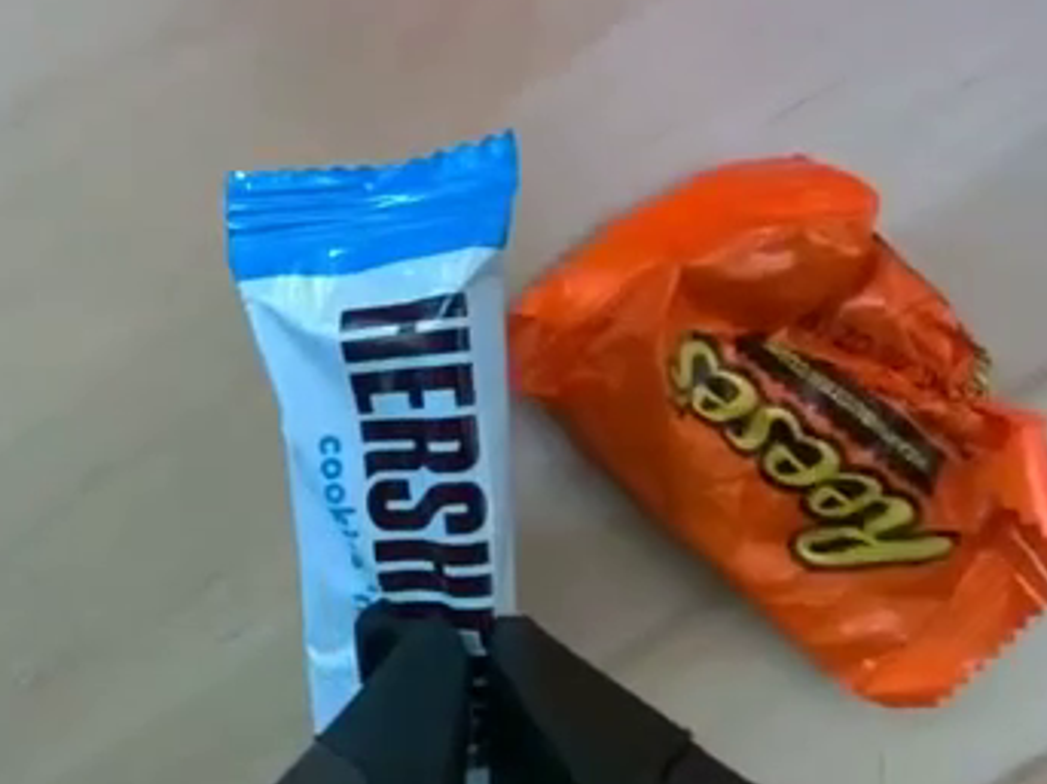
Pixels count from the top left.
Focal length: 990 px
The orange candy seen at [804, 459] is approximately 1.8 inches in width.
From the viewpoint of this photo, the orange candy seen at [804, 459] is 5.1 inches away.
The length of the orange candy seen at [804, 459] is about 3.1 inches.
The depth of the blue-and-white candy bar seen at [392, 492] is 4.1 inches.
